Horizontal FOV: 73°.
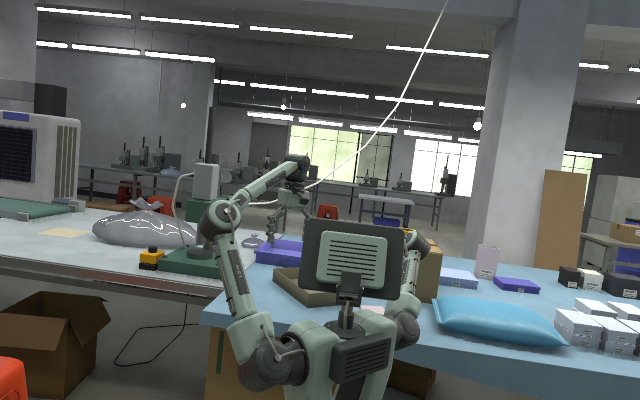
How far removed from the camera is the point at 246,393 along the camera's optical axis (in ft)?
5.518

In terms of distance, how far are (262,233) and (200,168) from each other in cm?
118.7

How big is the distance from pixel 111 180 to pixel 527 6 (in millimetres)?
7717

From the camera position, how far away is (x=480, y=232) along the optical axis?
4.091m

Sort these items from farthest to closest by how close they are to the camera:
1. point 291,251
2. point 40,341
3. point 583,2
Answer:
1. point 583,2
2. point 291,251
3. point 40,341

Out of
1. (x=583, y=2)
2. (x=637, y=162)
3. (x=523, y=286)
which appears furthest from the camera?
(x=637, y=162)

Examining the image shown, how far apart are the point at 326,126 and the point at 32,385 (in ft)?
30.850

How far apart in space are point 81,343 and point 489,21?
4.091 meters

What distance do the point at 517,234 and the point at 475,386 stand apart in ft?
5.473

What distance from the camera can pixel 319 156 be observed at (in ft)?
36.822

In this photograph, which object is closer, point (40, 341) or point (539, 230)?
point (40, 341)

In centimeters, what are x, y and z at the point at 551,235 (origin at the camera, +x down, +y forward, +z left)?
(31.4, 383.8, -204.8)

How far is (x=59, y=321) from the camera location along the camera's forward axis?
2100 millimetres

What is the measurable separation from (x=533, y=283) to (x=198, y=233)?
179.1 centimetres

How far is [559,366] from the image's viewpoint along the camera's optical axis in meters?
1.447

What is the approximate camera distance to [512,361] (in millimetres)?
1458

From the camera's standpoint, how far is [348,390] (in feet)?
3.579

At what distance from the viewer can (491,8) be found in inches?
152.79

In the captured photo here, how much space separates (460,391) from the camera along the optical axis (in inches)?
105.86

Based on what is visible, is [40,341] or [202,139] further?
[202,139]

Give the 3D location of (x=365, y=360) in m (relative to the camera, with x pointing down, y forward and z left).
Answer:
(0.365, 0.987, -0.104)

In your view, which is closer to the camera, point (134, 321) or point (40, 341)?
point (40, 341)

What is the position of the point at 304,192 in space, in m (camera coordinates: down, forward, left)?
(-0.021, 1.234, 0.044)
